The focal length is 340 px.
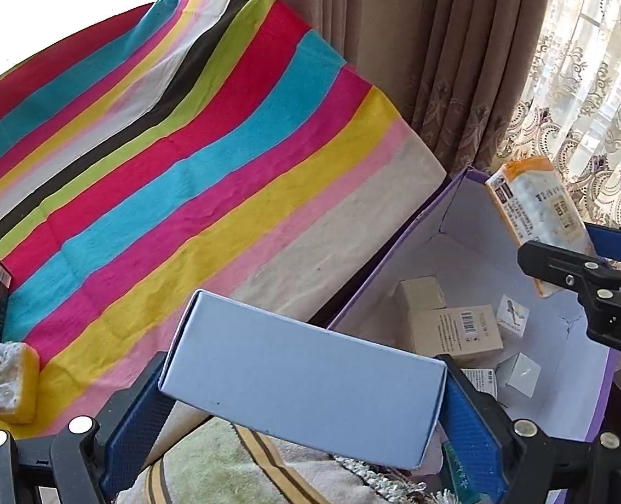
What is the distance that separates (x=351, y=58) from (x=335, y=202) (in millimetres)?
518

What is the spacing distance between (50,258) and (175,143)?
0.657 ft

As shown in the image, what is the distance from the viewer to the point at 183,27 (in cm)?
43.7

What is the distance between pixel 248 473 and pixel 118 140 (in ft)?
1.399

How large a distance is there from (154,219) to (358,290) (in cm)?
20.2

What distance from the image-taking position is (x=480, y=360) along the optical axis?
296 mm

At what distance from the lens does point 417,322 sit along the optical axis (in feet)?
0.990

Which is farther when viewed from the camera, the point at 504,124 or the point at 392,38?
the point at 504,124

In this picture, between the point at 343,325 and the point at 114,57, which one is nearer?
the point at 343,325

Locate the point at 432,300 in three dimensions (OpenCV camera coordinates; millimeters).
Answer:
(127, 50, 332)

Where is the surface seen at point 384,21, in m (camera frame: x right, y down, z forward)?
(0.184, -0.569, 0.677)

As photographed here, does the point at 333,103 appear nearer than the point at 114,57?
Yes

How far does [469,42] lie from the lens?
0.684 metres

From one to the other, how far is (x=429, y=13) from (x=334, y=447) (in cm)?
102.9

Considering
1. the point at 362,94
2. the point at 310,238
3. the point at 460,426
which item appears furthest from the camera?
the point at 362,94

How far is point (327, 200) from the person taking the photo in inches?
12.39

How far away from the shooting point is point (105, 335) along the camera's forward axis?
227 millimetres

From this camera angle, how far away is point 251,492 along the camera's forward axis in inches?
5.19

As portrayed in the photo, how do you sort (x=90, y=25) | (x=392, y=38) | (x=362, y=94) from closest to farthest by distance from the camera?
(x=362, y=94)
(x=90, y=25)
(x=392, y=38)

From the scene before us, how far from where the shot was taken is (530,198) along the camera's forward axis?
0.143 m

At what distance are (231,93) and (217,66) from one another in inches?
1.97

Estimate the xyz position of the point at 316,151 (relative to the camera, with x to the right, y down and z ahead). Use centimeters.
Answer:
(0.7, -11.0, 35.8)

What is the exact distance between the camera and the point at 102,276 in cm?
25.8
